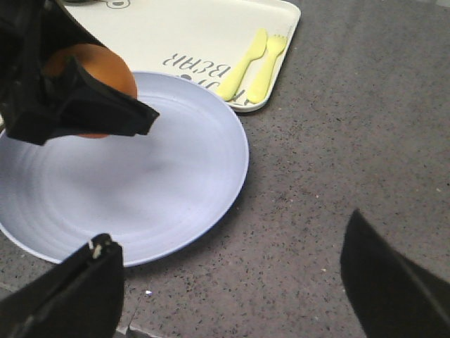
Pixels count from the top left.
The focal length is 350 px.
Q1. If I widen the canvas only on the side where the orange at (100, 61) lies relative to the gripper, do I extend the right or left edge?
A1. Left

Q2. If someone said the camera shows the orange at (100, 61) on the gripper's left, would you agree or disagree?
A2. Agree

